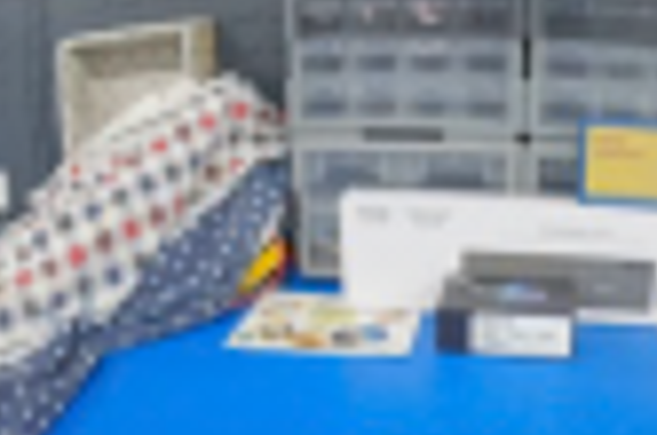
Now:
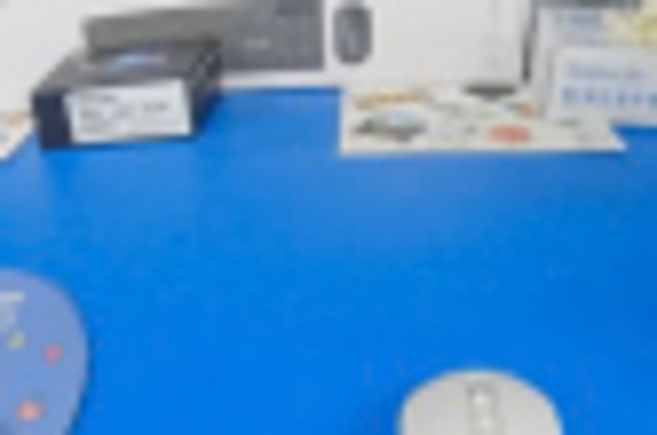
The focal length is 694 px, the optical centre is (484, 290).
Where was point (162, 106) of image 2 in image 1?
[551, 335]
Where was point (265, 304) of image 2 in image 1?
out of view
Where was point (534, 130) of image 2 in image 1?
out of view
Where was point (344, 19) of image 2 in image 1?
out of view
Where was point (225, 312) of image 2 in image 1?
out of view
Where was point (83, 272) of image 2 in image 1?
out of view
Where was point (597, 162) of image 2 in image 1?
out of view
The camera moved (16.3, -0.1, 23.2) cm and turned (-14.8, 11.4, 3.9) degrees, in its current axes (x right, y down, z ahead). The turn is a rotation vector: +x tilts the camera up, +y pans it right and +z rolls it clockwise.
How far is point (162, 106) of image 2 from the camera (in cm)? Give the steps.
In image 1: (551, 335)
Lens distortion: too large to triangulate
Depth: about 46.2 cm
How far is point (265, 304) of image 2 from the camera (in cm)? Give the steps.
In image 1: out of view, so can't triangulate
Depth: about 33.8 cm
